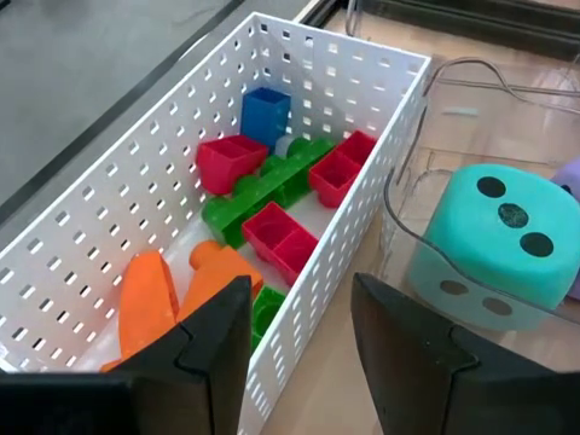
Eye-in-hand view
In a left-right flipped copy of this picture, which side would the blue block at pixel x=267, y=103 be on relative to the teal die at pixel x=509, y=225, right or left?
(a) right
(b) left
Answer:
(a) right
Loading items starting from the right side of the image, is the green block at pixel x=280, y=186 loaded before or after the teal die at pixel x=509, y=225?
(a) after
(b) before
Answer:
(a) after
Making a collage where they overlap and the real depth order is kept, which of the blue block at pixel x=267, y=103 or the teal die at pixel x=509, y=225 goes behind?
(a) the blue block
(b) the teal die
Answer:
(a) the blue block
Pulled directly away from the camera, would the teal die at pixel x=509, y=225 lead the way ahead of the blue block at pixel x=267, y=103?
(a) yes
(b) no
Answer:
(b) no
